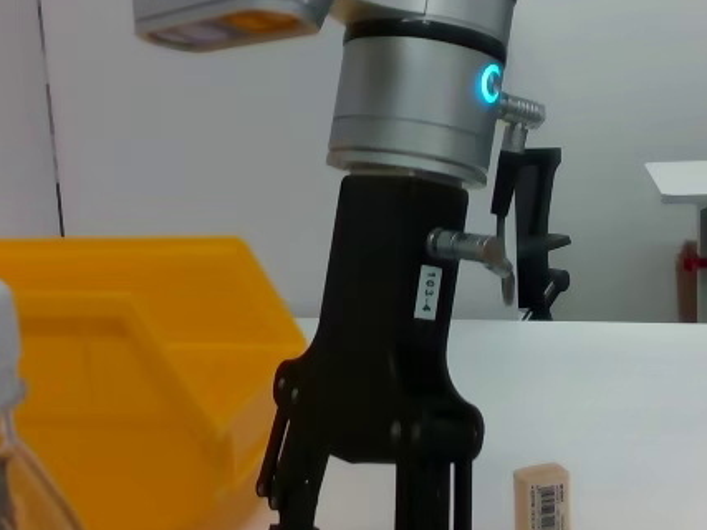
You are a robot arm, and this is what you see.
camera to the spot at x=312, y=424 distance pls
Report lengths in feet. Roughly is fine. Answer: 1 foot
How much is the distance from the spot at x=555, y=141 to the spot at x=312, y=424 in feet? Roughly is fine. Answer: 8 feet
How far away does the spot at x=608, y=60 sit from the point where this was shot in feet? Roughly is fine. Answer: 8 feet
